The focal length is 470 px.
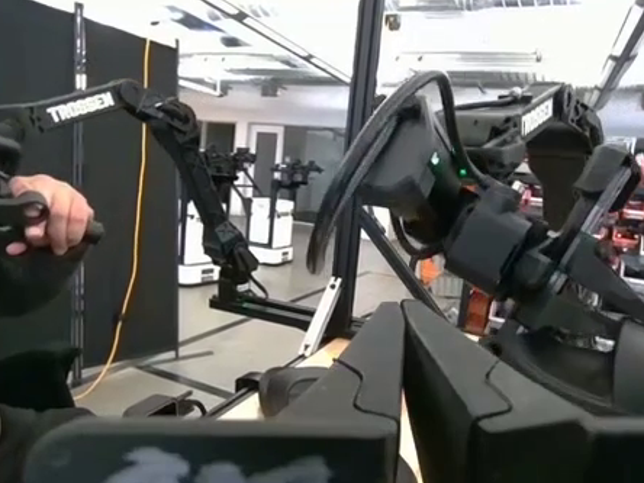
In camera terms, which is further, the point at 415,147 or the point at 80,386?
the point at 80,386

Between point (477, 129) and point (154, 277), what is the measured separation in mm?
2227

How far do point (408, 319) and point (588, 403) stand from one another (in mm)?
217

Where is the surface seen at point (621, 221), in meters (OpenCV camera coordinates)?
(1.261, -0.085, 1.875)

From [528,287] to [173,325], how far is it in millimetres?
2409

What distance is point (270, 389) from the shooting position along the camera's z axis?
1.752 feet

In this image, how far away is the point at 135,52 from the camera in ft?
6.885

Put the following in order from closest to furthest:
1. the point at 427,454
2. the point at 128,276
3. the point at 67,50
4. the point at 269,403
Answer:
the point at 427,454 < the point at 269,403 < the point at 67,50 < the point at 128,276

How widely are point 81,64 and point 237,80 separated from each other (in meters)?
3.133

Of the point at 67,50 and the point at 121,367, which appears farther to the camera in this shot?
the point at 121,367

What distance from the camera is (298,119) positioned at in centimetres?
472.3

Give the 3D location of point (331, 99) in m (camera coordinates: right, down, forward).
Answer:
(0.102, -1.411, 4.635)

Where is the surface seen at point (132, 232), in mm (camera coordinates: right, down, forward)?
(-881, -41, 2245)

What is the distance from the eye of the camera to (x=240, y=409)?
1.834ft

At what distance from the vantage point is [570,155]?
521mm

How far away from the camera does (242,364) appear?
8.113 feet

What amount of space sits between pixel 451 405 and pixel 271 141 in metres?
4.867

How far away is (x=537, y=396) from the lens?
0.060 m

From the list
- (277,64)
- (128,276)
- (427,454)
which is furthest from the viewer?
(277,64)

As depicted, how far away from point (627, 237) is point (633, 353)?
193.7 cm

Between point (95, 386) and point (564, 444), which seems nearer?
point (564, 444)

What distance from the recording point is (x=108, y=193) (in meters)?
2.143

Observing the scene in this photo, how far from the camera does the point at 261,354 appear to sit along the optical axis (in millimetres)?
2627
